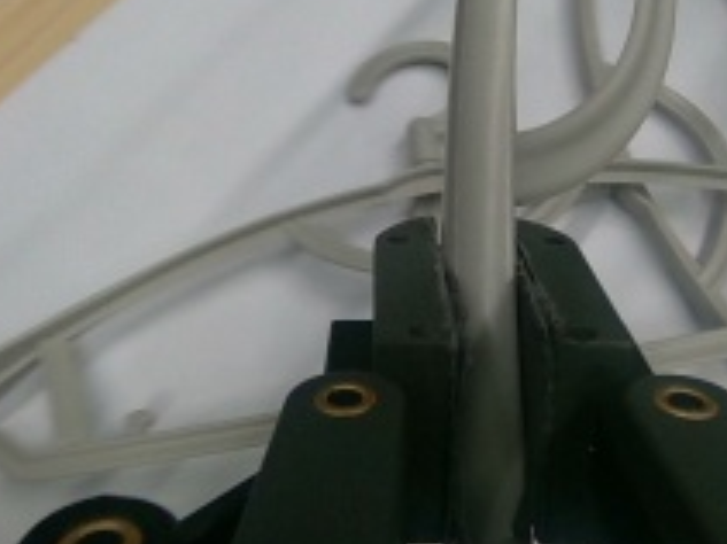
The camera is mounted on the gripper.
viewer distance to the surface at 532,36: 359mm.
camera-to-surface at 515,435 distance: 88mm.
3D dist the surface at 98,242 to the surface at 449,290: 272mm.
